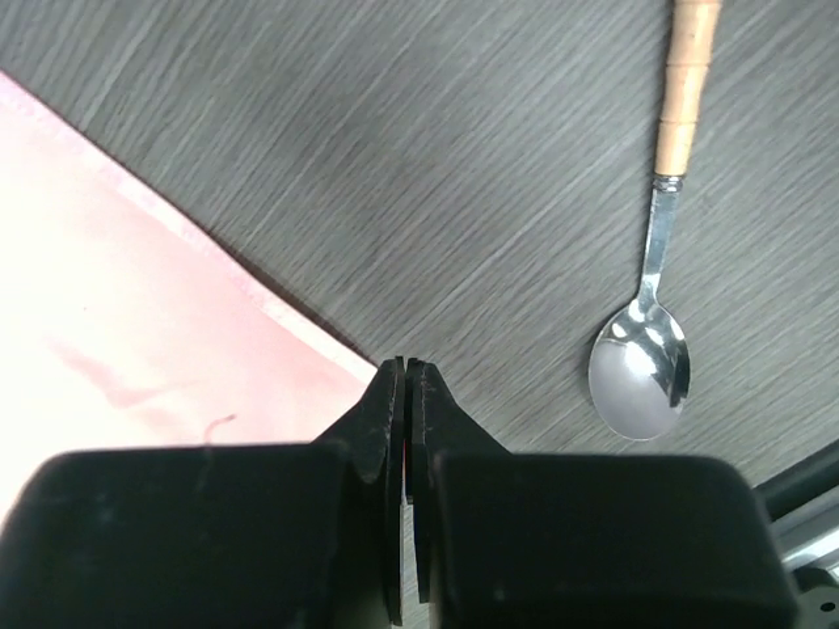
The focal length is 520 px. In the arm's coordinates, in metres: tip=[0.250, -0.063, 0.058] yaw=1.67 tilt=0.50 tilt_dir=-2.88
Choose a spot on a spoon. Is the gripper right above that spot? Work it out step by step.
Spoon: at (645, 355)
Spot straight below the gripper: (425, 315)
Error right in the picture ≈ 0.080 m
Error up in the picture ≈ -0.009 m
Picture right, in the arm's axes = (cos(yaw), sin(yaw)) = (cos(1.67), sin(1.67)) = (-0.099, 0.995)
Picture up, in the arm's axes = (-sin(yaw), cos(yaw)) = (-0.995, -0.099)
Move = error right × picture right + error up × picture up = 0.080 × (-0.099, 0.995) + (-0.009) × (-0.995, -0.099) = (0.001, 0.080) m
Target = tip + move = (0.250, -0.063) + (0.001, 0.080) = (0.251, 0.017) m
Distance to move = √(0.001² + 0.080²) = 0.080 m
Lined up (within 0.02 m)? 0.080 ≥ 0.02, so no
